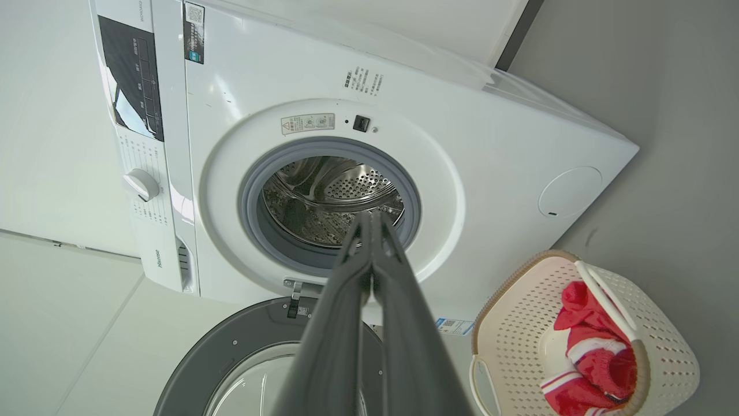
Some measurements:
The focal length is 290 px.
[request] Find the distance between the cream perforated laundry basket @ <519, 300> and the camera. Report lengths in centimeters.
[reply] It's 54.4 cm away.
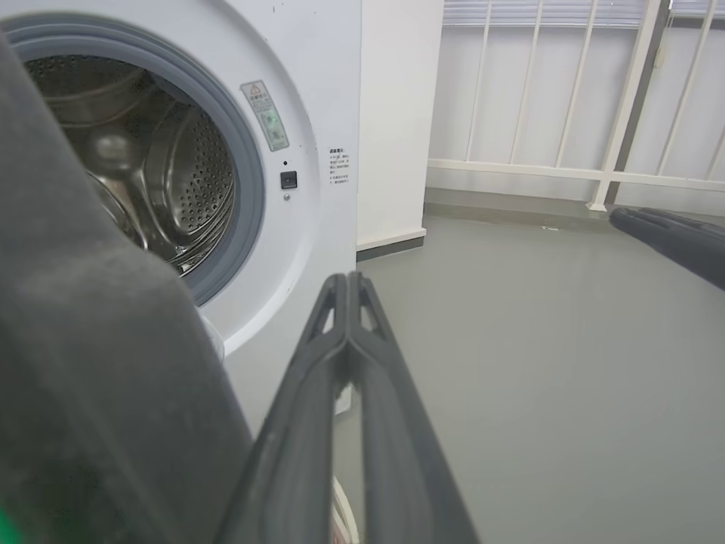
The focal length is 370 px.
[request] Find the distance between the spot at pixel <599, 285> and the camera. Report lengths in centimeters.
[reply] It's 124.1 cm away.
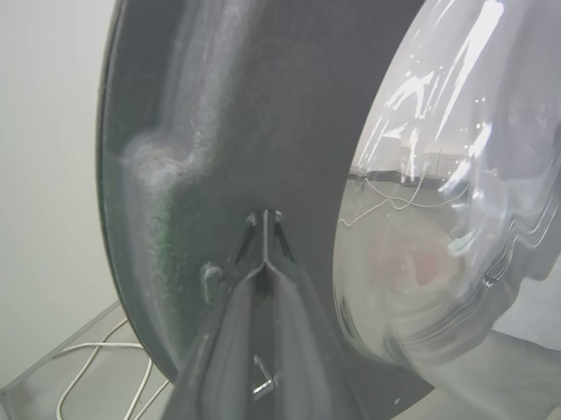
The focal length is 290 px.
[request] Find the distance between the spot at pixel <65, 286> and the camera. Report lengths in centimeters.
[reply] It's 75.3 cm away.
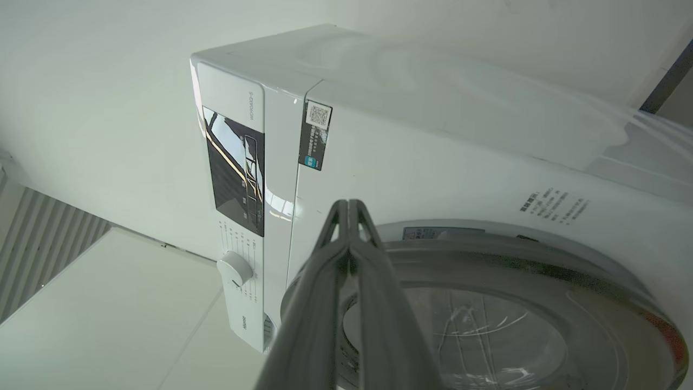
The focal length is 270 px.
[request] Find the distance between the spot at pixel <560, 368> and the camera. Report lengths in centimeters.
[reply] It's 35.1 cm away.
